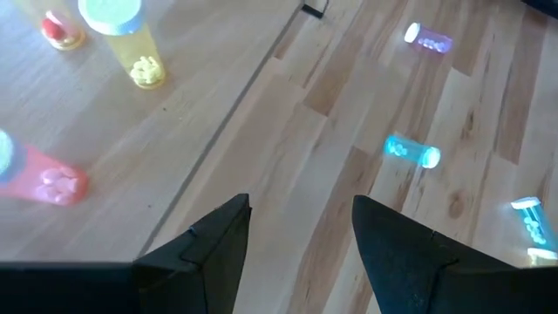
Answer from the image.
Operator: Would a student be correct in claiming the camera is closer to the yellow bottle at (115, 17) than to the pink bottle at (421, 36)?
Robot: yes
Operator: Which direction, left or right, should a viewer glance to move from the pink bottle at (421, 36) over to the yellow bottle at (115, 17) in this picture?
Robot: left
Operator: Viewed in portrait after an anticlockwise quarter-turn, does the pink bottle at (421, 36) lie toward the bottom or top?
Robot: top
Operator: If you ran a tape measure from the lens to each object, which of the pink bottle at (421, 36) or the yellow bottle at (115, 17) would give the larger reading?
Robot: the pink bottle
